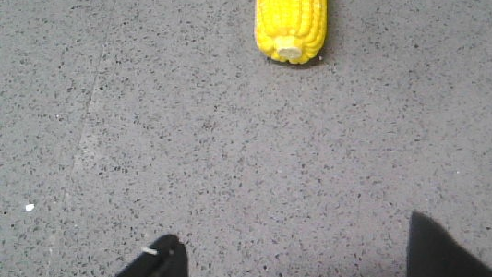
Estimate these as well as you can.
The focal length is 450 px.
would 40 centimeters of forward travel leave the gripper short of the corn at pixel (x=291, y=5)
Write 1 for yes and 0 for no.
0

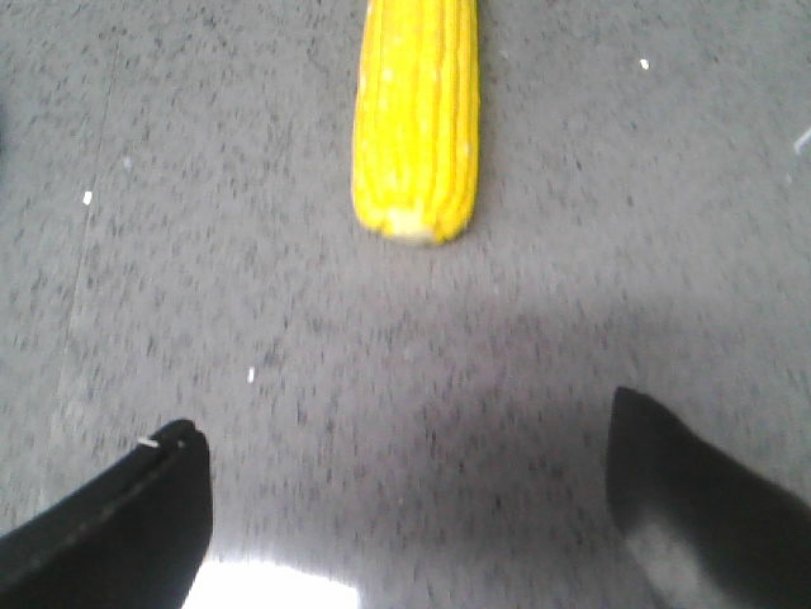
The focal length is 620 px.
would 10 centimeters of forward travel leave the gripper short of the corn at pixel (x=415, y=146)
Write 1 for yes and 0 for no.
1

